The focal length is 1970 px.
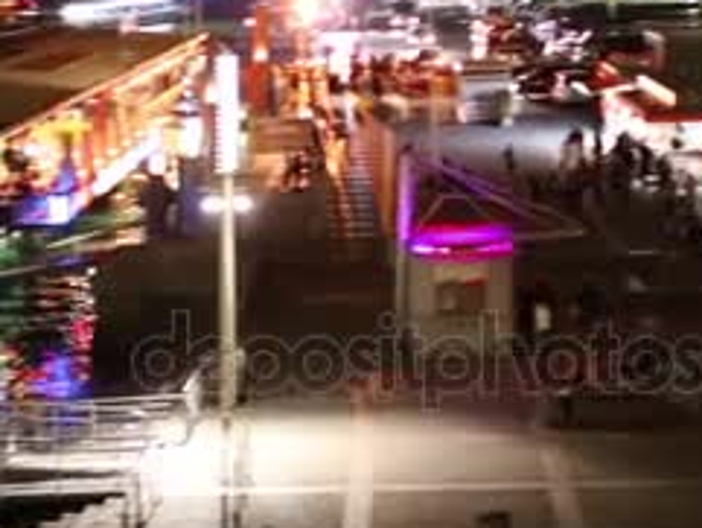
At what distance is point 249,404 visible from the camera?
27.7 m

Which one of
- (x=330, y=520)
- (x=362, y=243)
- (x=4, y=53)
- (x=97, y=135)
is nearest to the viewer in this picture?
(x=330, y=520)

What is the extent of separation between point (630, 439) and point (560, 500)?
9.29 ft

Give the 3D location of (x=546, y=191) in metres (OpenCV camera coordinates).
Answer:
(4.33, -1.61, 43.66)

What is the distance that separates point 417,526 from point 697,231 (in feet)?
53.4

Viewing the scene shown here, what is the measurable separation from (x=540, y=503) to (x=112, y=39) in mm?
51151

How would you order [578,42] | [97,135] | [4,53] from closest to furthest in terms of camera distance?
1. [97,135]
2. [4,53]
3. [578,42]

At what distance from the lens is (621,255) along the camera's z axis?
37.2m

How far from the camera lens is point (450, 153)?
5083cm

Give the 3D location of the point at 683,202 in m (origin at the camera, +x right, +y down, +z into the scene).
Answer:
(6.75, -1.24, 39.93)

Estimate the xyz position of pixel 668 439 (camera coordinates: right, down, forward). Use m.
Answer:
(4.18, 2.30, 25.95)

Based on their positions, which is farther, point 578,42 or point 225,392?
point 578,42

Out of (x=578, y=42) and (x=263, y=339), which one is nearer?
(x=263, y=339)

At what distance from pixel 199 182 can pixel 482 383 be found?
1496cm

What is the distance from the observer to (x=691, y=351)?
30.7m

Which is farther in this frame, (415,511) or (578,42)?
(578,42)

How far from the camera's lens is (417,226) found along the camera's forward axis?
29564 mm

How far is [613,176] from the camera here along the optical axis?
1730 inches

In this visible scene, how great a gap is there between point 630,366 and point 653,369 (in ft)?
1.06

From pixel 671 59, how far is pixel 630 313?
26.1 m

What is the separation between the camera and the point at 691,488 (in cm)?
2382

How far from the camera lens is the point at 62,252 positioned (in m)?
47.1

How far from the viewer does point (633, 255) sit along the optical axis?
3715cm
